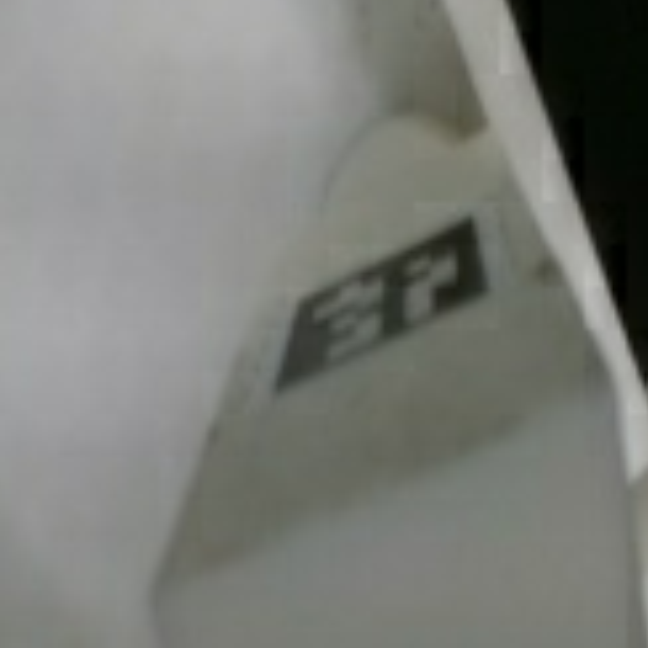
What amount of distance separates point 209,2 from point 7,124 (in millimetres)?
35

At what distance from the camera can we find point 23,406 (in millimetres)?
149

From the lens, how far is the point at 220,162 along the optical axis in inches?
5.51

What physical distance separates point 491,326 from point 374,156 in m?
0.070

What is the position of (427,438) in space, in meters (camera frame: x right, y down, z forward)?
(0.007, 0.004, 0.055)

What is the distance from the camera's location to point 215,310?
5.67 inches

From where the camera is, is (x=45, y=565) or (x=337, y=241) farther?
(x=45, y=565)

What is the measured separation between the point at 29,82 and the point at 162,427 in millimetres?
38

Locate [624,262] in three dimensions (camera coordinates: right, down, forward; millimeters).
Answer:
(50, -6, 138)

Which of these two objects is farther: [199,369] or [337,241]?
[199,369]

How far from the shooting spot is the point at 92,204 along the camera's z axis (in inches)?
5.63

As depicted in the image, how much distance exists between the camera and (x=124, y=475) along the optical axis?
5.89 inches

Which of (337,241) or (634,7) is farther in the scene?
(634,7)

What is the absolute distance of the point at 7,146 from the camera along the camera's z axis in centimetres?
14.3

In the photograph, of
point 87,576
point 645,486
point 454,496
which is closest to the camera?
point 454,496

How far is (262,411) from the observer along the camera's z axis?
0.236ft

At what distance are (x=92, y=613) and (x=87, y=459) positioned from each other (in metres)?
0.017

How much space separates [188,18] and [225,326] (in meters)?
0.029

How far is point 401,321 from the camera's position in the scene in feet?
0.242

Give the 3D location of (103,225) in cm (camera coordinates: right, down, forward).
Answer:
(-3.7, -0.9, 14.3)

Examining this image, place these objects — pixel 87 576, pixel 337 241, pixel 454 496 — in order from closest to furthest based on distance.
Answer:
pixel 454 496 < pixel 337 241 < pixel 87 576

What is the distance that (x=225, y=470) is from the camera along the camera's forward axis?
65mm

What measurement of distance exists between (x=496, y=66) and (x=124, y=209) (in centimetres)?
6.6
